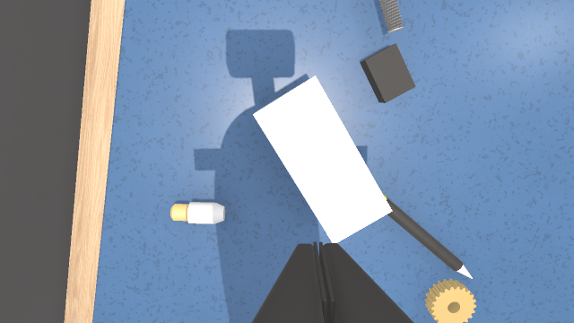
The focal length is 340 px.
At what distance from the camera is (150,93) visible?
25.6 cm

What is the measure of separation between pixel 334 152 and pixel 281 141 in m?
0.035

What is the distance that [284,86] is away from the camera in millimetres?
257

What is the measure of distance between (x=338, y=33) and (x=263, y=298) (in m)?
0.225

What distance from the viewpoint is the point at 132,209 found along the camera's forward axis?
10.73 inches

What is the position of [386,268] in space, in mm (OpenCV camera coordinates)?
(85, 92, 289)

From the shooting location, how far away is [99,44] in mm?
814

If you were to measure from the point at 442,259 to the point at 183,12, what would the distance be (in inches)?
11.07

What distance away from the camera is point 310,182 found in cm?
21.8

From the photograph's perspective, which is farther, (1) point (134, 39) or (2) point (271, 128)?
(1) point (134, 39)

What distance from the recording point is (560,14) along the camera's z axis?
0.831ft

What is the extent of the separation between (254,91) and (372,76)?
8.8cm

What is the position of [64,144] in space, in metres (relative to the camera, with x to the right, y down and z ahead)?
(-0.526, -0.039, 0.795)

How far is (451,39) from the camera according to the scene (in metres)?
0.254

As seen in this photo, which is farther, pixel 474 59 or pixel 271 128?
pixel 474 59

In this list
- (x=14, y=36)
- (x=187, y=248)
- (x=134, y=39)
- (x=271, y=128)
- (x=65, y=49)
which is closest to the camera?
(x=271, y=128)

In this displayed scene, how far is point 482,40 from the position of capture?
255mm

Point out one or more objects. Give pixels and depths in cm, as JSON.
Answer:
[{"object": "gear", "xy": [456, 304], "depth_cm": 28.9}, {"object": "block", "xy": [323, 160], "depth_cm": 21.5}, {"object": "plug", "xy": [198, 213], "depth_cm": 25.8}, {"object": "pen", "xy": [426, 239], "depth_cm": 27.3}]
